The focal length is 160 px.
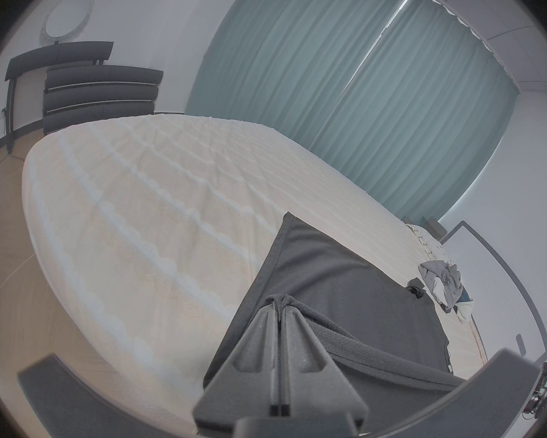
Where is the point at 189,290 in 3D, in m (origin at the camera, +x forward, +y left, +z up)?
(0.142, 0.083, -0.070)

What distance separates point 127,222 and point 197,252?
0.092m

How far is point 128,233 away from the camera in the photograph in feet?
0.476

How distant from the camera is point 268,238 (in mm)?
253

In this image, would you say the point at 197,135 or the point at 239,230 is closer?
the point at 239,230

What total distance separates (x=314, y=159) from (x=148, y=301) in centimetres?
111.7

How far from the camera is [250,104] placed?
1499 millimetres

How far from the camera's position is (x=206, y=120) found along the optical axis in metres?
0.568

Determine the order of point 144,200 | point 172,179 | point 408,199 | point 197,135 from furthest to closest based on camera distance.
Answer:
point 408,199, point 197,135, point 172,179, point 144,200

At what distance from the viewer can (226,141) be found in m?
0.501

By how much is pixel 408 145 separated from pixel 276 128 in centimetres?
129.6

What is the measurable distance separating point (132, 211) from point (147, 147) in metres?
0.193

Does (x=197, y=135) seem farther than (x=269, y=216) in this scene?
Yes

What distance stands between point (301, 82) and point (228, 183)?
1578mm

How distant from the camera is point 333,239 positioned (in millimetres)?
326

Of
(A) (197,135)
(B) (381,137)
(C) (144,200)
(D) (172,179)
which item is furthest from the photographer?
(B) (381,137)

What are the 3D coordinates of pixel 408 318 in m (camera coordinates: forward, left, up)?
(0.253, -0.298, -0.216)

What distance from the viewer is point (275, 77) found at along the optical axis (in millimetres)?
1300

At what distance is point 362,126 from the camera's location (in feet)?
4.126

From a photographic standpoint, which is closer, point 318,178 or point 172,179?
point 172,179

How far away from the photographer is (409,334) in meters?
0.216

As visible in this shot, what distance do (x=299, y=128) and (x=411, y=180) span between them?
122.4cm

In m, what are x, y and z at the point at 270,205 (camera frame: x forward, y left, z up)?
(0.328, 0.006, 0.027)
